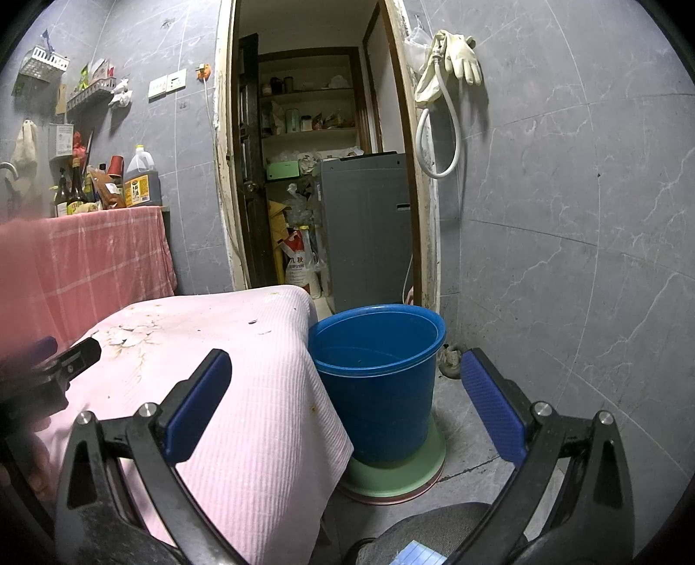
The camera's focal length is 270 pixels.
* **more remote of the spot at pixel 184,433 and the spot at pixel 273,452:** the spot at pixel 273,452
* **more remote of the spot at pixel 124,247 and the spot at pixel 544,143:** the spot at pixel 124,247
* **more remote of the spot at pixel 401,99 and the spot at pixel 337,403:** the spot at pixel 401,99
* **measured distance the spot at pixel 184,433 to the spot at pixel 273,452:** 14 centimetres
